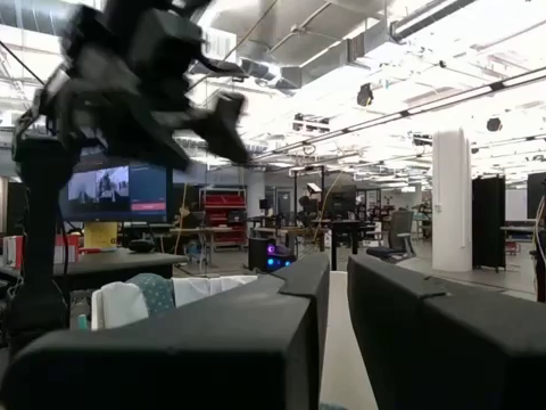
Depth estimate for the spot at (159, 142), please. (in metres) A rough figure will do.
0.30
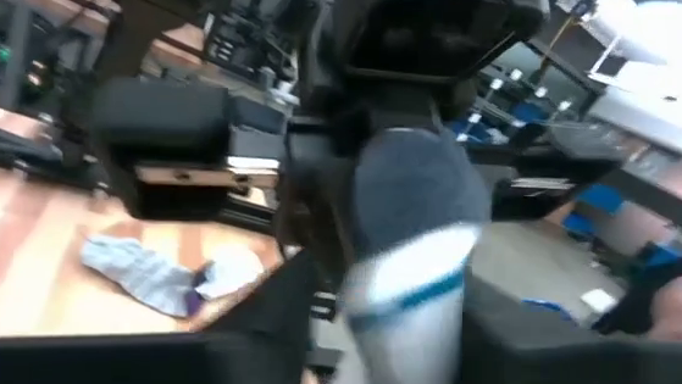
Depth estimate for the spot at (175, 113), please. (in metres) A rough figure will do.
0.12
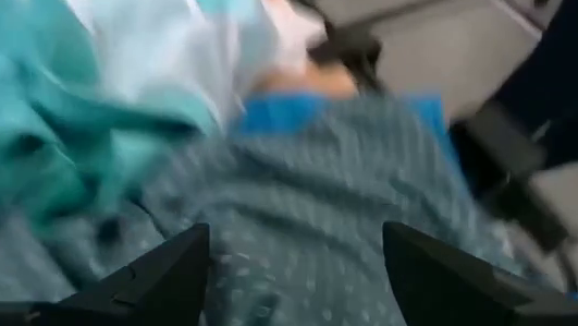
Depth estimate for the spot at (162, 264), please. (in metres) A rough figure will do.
0.07
